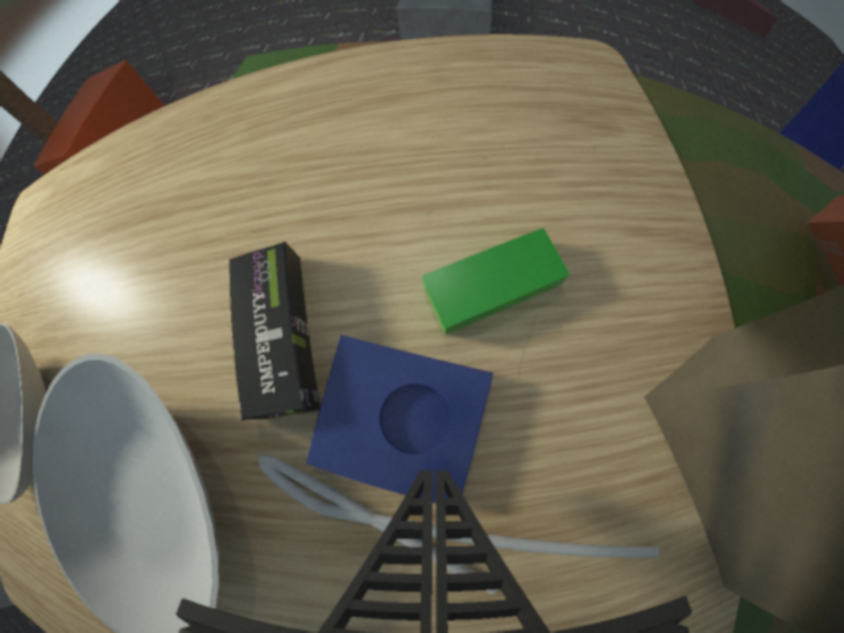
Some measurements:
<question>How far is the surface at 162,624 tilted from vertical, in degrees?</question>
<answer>39</answer>
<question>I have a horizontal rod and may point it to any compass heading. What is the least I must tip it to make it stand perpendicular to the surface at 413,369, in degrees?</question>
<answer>90</answer>
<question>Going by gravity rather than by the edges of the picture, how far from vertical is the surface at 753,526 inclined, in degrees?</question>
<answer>0</answer>
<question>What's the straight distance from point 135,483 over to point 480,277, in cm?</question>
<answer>20.1</answer>
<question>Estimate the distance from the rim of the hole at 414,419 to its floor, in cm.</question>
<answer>0.5</answer>
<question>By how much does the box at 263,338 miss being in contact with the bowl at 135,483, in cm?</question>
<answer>2.5</answer>
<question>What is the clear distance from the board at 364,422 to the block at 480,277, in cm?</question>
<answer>1.1</answer>
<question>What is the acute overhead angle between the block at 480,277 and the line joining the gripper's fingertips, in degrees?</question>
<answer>22</answer>
